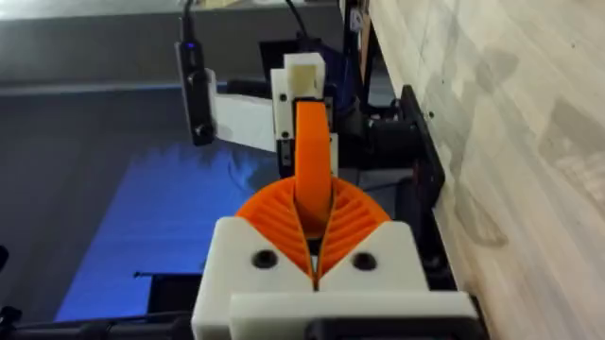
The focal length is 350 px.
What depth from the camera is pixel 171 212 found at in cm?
269.0

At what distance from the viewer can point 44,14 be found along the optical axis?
9.069 feet

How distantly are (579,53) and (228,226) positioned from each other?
22.1cm

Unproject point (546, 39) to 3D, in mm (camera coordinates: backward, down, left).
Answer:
(-230, -84, -160)

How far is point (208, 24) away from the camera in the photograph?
291.5 centimetres

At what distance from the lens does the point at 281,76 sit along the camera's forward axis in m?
0.34

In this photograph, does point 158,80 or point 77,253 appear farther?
point 158,80

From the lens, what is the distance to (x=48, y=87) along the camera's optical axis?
9.878ft

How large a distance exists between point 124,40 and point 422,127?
309.9 cm

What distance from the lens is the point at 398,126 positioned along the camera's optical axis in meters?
0.49

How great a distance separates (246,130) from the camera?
0.40m

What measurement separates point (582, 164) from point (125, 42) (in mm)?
3333

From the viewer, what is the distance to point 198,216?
8.779ft

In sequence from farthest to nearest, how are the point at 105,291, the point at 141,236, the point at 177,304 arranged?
the point at 141,236 > the point at 105,291 > the point at 177,304

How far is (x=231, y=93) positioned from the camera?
16.99 inches

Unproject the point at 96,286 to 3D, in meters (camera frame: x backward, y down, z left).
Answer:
(-2.371, 0.837, 1.441)

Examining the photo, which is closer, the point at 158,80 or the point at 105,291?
the point at 105,291

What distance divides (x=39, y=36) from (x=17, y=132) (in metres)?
0.85

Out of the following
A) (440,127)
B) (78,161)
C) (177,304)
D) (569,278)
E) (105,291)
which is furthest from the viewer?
(78,161)

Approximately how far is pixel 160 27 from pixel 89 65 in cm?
71.6

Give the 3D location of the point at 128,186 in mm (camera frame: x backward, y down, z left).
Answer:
(-2792, 174, 1443)

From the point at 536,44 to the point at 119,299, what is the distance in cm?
270.7

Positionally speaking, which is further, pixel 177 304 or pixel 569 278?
pixel 177 304
